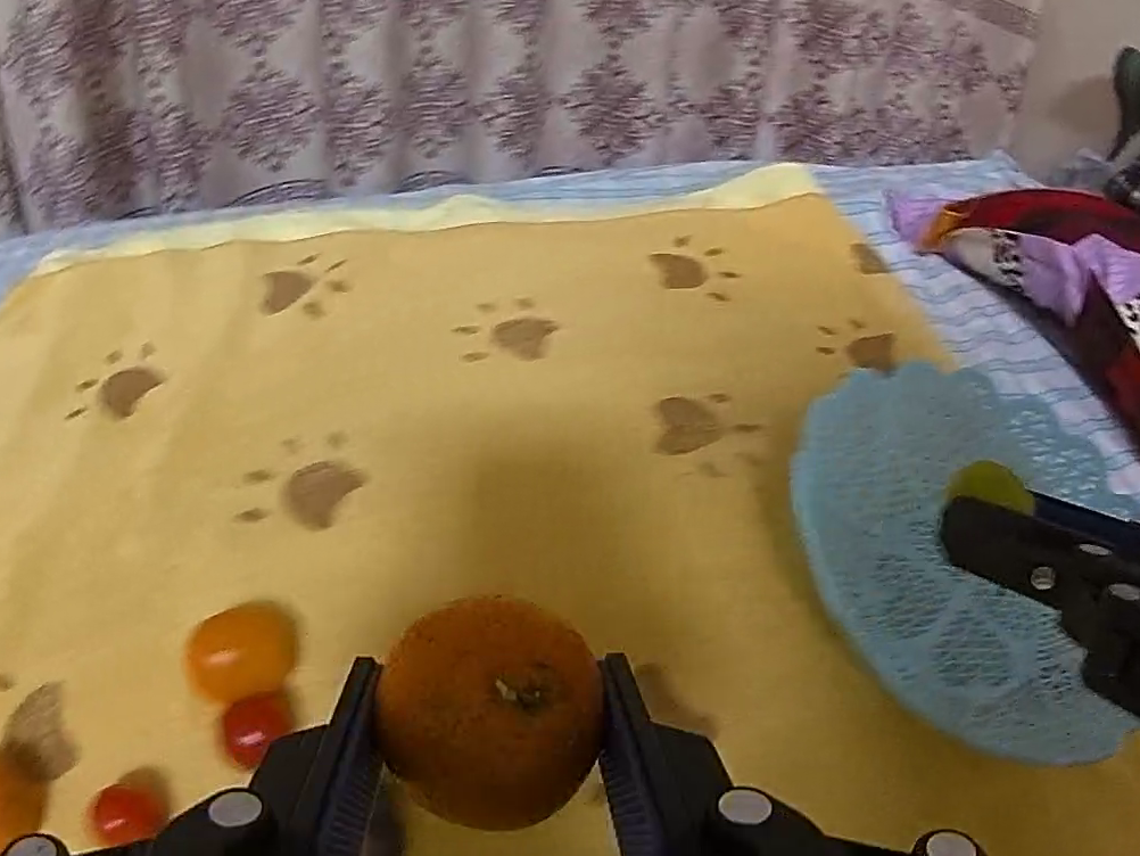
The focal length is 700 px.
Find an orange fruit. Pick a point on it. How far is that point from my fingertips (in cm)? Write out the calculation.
Where the fingertips would meet: pixel (488, 679), depth ≈ 13.1 cm
Orange fruit: pixel (487, 688), depth ≈ 9.8 cm
Forward = object depth − fingertip depth = 9.8 − 13.1 = -3.3 cm
Right of the fingertips ≈ 0.0 cm
Down from the fingertips ≈ -0.7 cm
Distance = √(forward² + right² + down²) = √((-3.3)² + 0.0² + (-0.7)²) = 3.4 cm
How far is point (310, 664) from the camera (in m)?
0.266
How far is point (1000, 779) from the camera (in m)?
0.219
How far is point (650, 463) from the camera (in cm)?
34.0
